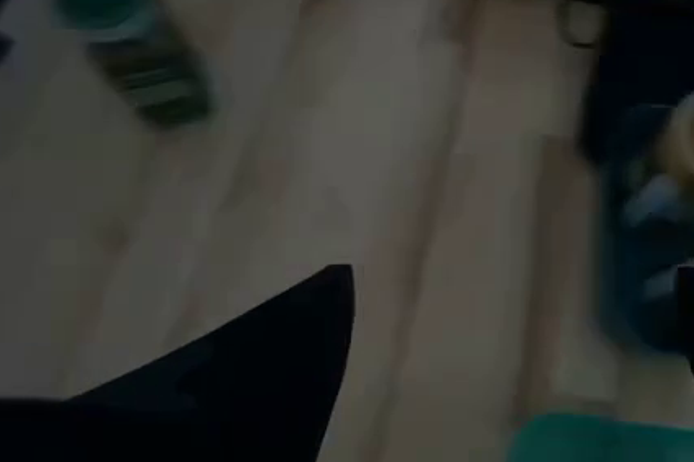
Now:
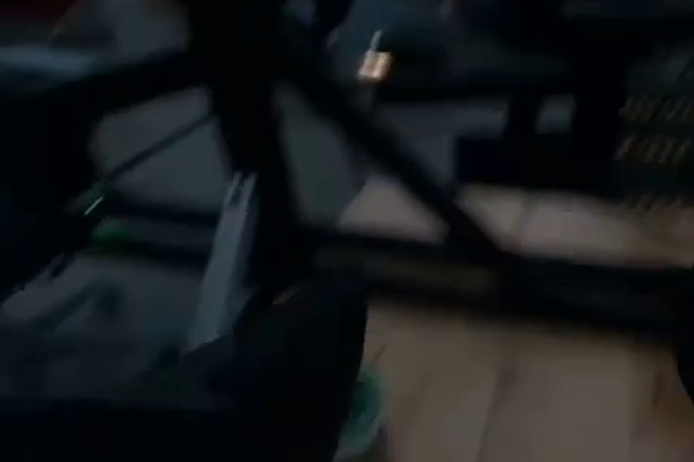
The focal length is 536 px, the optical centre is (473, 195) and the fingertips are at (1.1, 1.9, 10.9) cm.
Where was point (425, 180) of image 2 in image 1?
out of view
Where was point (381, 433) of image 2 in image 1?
[164, 24]
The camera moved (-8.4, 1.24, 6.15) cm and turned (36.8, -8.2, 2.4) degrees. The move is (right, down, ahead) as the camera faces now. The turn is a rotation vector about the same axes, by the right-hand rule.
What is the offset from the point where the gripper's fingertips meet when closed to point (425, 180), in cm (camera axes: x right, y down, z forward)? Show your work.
In image 1: out of view, so can't triangulate
Depth by eye ≈ 37.4 cm
Right of the camera = (x − centre x) × depth / focal length = (425 − 473) × 37.4 / 536 = -3.3 cm
Down from the camera = (y − centre y) × depth / focal length = (180 − 195) × 37.4 / 536 = -1.0 cm
Offset = (right, down, depth) − fingertips = (-3.3, -1.0, 37.4) − (1.1, 1.9, 10.9) = (-4.4, -2.9, 26.5) cm
Between the fingers? no
